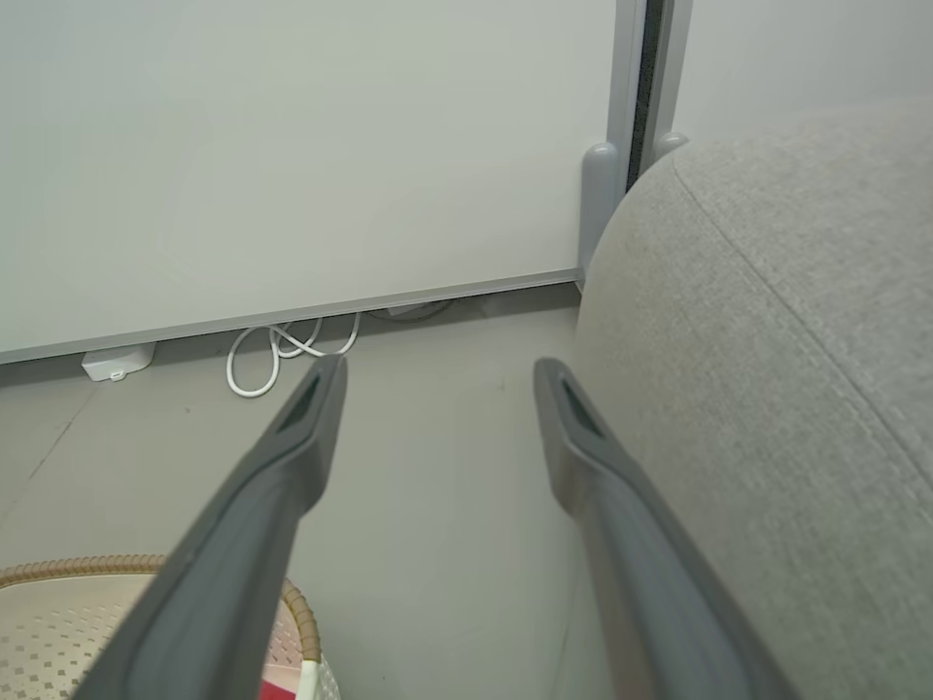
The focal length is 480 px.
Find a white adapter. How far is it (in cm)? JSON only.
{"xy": [117, 363], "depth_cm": 70.9}
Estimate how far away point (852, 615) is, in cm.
11.1
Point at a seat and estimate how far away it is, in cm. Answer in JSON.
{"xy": [846, 341], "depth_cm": 14.1}
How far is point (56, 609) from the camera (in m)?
0.336
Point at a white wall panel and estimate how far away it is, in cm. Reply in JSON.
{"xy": [216, 146], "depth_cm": 50.5}
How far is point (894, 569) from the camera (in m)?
0.106
